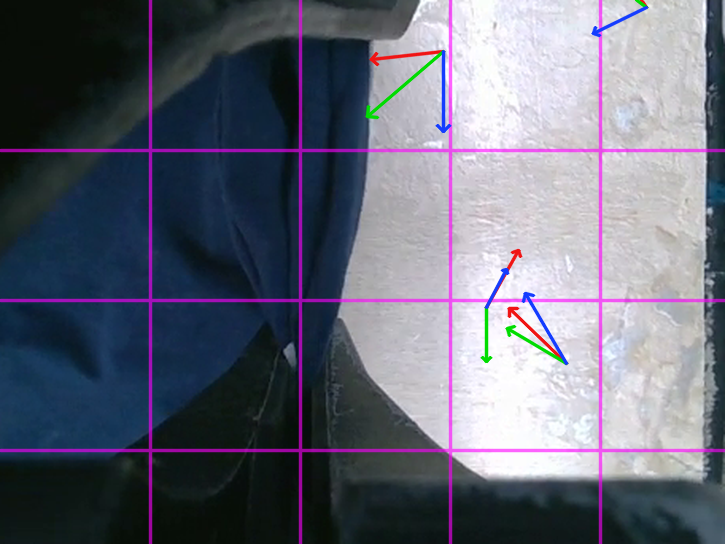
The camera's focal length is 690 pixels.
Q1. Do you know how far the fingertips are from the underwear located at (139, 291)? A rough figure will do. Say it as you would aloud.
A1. Six centimetres.

